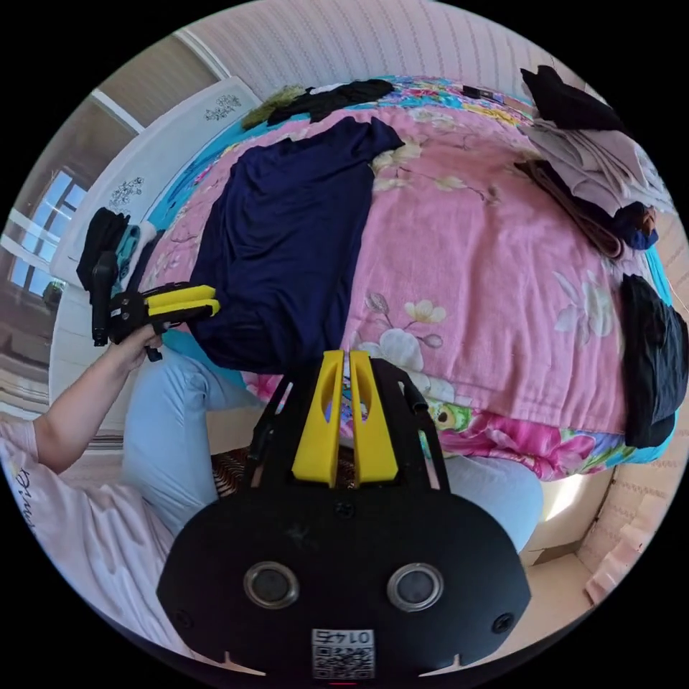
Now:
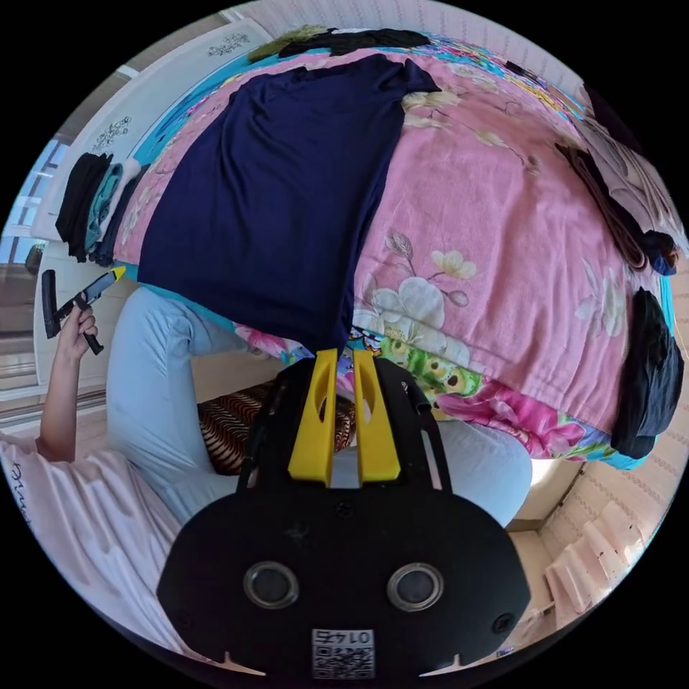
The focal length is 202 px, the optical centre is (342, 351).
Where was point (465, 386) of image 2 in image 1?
[455, 421]
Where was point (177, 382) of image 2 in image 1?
[193, 432]
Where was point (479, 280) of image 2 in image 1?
[450, 321]
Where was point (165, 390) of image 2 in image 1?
[181, 438]
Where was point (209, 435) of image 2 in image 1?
[222, 483]
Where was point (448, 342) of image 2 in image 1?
[431, 382]
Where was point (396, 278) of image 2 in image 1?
[376, 332]
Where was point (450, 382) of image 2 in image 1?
[440, 419]
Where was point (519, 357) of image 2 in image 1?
[503, 384]
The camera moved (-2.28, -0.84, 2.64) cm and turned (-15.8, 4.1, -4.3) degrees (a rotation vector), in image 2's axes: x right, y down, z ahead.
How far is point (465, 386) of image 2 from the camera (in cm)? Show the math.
In image 1: (455, 421)
Lens distortion: too large to triangulate
Estimated depth: about 17.7 cm
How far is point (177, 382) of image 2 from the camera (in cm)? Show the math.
In image 1: (193, 432)
Lens distortion: too large to triangulate
Estimated depth: about 29.2 cm
